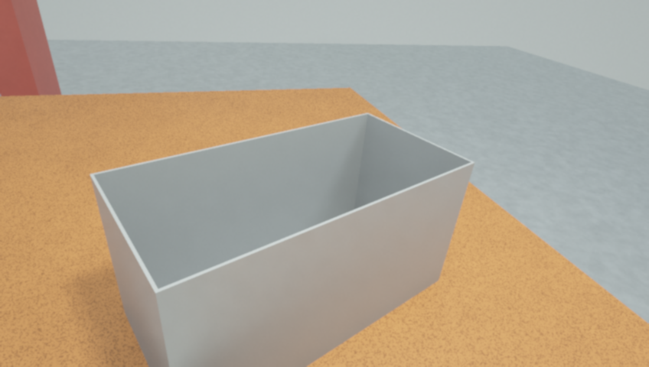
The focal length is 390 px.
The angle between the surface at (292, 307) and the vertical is 0 deg.
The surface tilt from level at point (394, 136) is 90 deg.
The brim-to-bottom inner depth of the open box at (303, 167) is 115 mm.
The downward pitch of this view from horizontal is 30 deg.
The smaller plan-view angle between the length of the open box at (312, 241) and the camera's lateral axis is 39 deg.
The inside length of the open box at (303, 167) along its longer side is 223 mm.
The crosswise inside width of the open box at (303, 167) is 109 mm.
